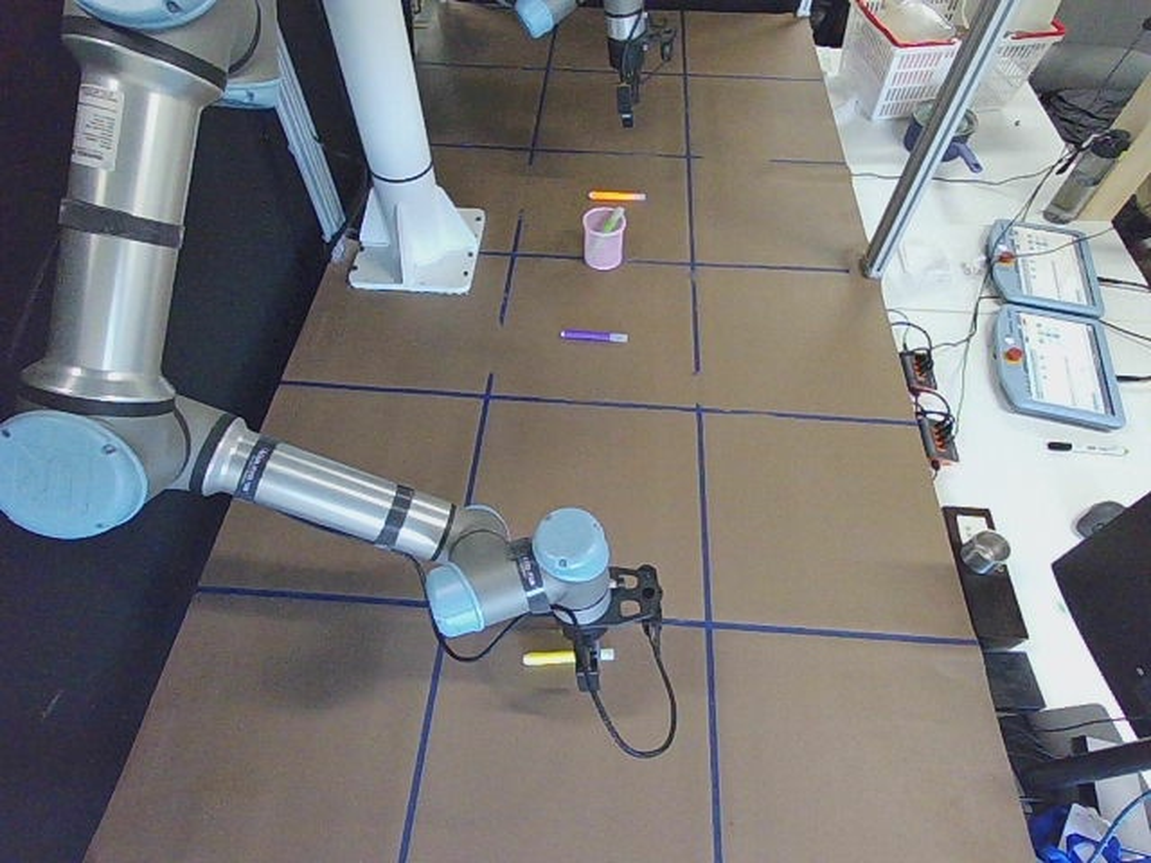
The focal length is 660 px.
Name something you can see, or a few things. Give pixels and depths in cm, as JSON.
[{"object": "orange highlighter pen", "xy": [596, 195], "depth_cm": 159.9}, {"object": "black computer mouse", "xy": [1094, 516], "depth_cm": 119.9}, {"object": "aluminium frame post", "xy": [979, 27], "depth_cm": 103.5}, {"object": "purple highlighter pen", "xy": [612, 337], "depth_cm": 133.6}, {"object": "pink mesh pen holder", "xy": [605, 252], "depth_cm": 143.9}, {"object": "black monitor", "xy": [1103, 579], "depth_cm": 91.5}]
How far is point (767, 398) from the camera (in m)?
1.255
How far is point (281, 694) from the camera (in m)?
0.949
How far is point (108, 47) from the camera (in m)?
0.507
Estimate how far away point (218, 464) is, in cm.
71.8
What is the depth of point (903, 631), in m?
1.002
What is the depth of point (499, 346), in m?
1.329
